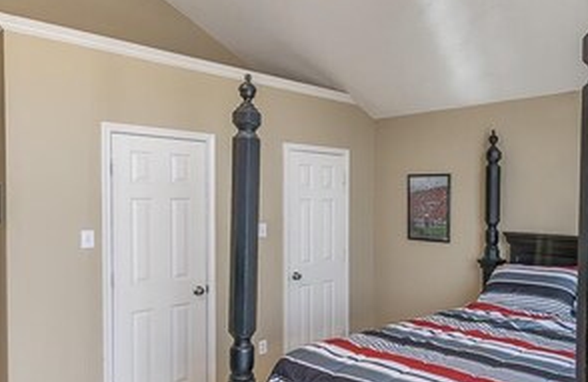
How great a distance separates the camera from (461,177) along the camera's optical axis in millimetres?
4462

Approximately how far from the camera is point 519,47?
359 cm

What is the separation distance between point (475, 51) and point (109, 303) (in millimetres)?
2815

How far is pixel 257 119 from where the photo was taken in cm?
241

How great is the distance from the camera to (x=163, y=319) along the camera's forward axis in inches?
144

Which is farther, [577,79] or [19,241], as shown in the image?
[577,79]

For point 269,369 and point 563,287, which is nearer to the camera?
point 563,287

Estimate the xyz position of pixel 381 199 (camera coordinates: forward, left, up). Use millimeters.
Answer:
(5095, -795, -94)

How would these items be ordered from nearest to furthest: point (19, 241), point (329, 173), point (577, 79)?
point (19, 241) → point (577, 79) → point (329, 173)

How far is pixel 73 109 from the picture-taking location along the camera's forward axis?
10.9ft

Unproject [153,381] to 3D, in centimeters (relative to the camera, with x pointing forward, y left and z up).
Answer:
(357, 92, -125)

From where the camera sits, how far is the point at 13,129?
3.13 meters

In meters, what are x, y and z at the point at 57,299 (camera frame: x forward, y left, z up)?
(3.21, 1.35, -0.63)

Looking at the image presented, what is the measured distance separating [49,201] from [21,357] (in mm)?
873

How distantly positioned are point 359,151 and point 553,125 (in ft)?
5.35

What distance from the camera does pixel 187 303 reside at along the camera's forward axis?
3.77 metres

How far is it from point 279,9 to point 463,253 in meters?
2.27

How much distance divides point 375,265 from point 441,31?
219 cm

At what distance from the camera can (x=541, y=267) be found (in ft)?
11.9

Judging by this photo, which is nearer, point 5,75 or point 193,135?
point 5,75

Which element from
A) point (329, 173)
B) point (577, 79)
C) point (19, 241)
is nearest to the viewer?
point (19, 241)

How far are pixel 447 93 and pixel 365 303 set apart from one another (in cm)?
193

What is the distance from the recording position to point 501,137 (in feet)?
13.8
